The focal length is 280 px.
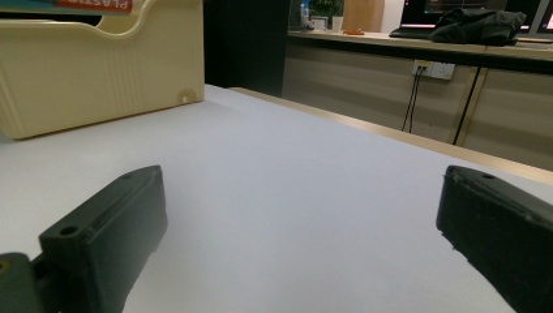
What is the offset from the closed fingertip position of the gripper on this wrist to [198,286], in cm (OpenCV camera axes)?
(-6.3, 8.5, 8.6)

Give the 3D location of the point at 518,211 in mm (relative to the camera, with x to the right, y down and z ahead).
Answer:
(57, 13, 66)

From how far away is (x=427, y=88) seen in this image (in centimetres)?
137.1

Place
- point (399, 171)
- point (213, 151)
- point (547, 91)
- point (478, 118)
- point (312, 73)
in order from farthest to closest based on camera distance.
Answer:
point (312, 73) > point (478, 118) > point (547, 91) > point (213, 151) > point (399, 171)

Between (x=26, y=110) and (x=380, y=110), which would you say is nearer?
(x=26, y=110)

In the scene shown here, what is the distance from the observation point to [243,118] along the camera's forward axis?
514mm

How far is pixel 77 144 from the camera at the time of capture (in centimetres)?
40.0

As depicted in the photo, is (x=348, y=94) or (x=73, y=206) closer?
(x=73, y=206)

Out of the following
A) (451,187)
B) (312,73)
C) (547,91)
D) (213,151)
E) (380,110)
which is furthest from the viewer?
(312,73)

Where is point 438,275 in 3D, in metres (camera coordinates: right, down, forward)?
(0.122, 0.089, 0.210)

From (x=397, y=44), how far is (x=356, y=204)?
1.291 meters

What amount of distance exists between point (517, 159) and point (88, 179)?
1.544 m

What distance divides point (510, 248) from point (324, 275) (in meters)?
0.155

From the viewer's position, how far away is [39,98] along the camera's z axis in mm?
395

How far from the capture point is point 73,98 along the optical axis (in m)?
0.426

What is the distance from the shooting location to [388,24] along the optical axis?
2424 millimetres

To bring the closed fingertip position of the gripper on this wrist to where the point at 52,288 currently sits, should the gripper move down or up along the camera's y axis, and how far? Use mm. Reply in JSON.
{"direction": "down", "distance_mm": 19}

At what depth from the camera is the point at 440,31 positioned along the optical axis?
1.222 metres

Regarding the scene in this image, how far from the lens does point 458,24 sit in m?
1.211

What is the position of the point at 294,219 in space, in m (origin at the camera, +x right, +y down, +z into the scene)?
(0.017, 0.059, 0.264)

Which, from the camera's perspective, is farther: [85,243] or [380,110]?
[380,110]

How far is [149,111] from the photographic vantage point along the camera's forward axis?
20.66 inches

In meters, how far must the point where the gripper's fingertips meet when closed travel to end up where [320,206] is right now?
0.181

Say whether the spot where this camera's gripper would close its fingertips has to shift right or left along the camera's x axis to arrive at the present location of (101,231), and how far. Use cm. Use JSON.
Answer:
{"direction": "left", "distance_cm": 4.5}

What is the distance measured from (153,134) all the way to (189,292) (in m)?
0.302

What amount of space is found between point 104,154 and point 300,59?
5.449 ft

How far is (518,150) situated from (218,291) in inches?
58.30
